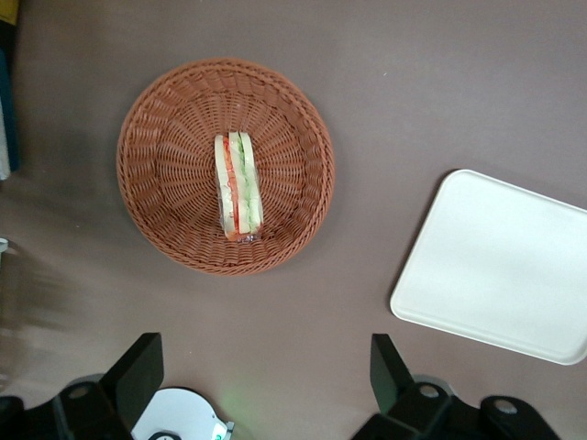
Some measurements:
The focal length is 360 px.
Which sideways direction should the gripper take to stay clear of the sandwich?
right
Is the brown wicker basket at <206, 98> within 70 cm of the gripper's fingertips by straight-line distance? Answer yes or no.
yes
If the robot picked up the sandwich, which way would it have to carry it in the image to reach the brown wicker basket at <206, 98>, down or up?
up
